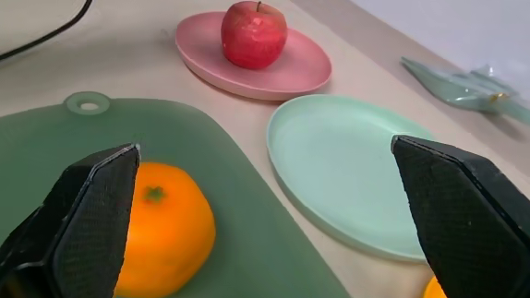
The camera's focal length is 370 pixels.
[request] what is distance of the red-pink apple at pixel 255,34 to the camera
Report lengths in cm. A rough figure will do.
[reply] 40
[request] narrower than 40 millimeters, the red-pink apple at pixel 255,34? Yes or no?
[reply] No
